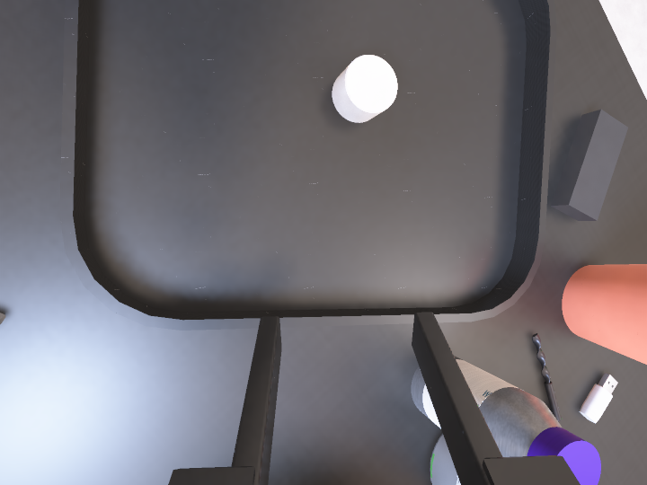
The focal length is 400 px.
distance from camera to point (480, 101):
27.7 centimetres
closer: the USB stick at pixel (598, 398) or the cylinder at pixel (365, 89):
the cylinder
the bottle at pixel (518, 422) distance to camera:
19.6 centimetres
